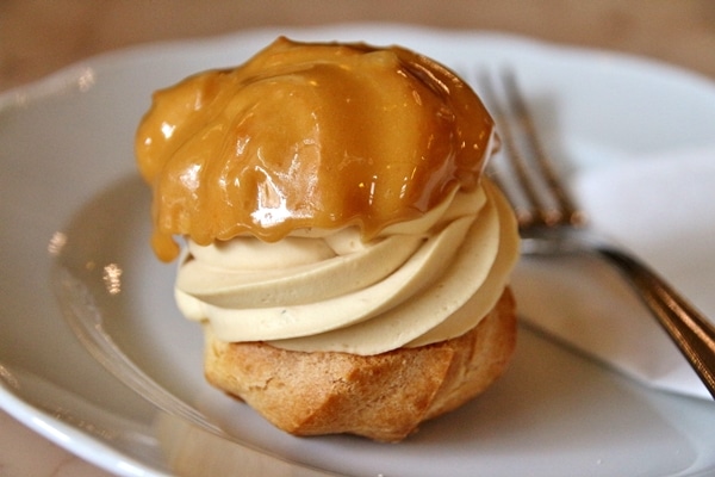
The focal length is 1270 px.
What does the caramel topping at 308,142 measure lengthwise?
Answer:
0.063 m.
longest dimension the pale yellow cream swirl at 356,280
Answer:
0.063 m.
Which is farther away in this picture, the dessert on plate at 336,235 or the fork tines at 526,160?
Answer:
The fork tines.
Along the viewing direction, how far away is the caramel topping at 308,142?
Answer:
0.222 m.
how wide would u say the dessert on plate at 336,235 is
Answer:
0.074 m.
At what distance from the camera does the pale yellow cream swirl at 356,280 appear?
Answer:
0.233 m.
